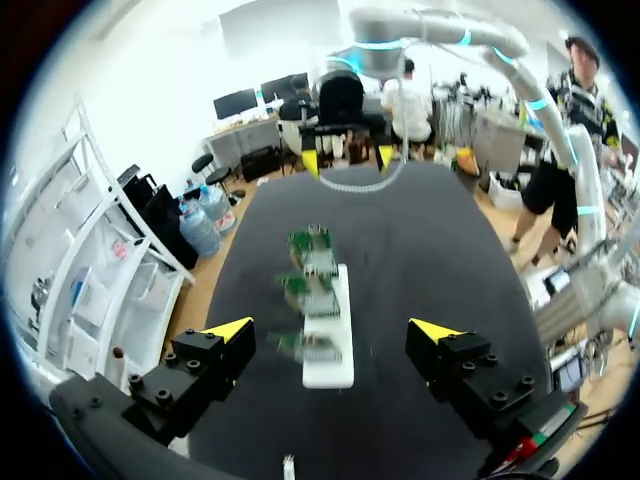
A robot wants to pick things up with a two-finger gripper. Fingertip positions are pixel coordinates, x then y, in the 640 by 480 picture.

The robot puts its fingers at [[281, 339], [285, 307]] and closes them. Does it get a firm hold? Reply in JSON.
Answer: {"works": false, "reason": "finger_hits_object"}

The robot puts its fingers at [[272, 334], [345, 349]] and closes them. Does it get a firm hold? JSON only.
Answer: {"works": true}

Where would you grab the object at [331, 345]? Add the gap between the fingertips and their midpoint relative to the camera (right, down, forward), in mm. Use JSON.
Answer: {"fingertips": [[305, 359], [307, 330]], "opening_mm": 34, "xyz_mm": [-26, 108, 210]}

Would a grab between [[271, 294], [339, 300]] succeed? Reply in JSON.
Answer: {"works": false, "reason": "slips"}

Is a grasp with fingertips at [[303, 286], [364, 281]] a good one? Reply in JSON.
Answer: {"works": false, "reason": "finger_hits_object"}

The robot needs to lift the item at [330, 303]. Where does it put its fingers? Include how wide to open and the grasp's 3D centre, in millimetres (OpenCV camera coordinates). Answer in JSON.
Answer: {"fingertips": [[279, 289], [338, 280]], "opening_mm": 75, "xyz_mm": [-27, 50, 255]}

